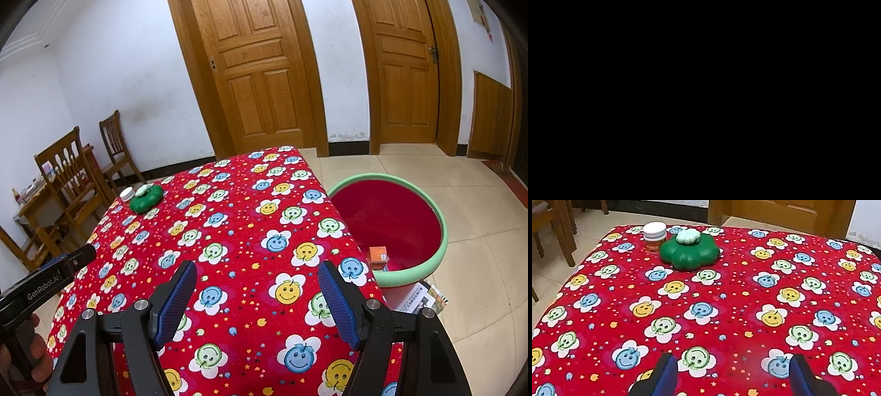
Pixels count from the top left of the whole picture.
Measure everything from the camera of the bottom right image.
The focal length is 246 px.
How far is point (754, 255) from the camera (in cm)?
40.5
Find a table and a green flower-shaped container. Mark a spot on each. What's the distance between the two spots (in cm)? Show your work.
Table: at (739, 287), depth ~ 33.9 cm
Green flower-shaped container: at (690, 254), depth ~ 35.7 cm
Offset across the image ~ 8.7 cm
Depth offset = 35.7 - 33.9 = 1.8 cm
Distance = sqrt(offset across the image**2 + depth offset**2) = sqrt(8.7**2 + 1.8**2) = 8.9 cm
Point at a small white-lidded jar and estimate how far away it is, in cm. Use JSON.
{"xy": [653, 236], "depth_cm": 37.3}
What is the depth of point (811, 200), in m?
1.624
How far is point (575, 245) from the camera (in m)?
1.387
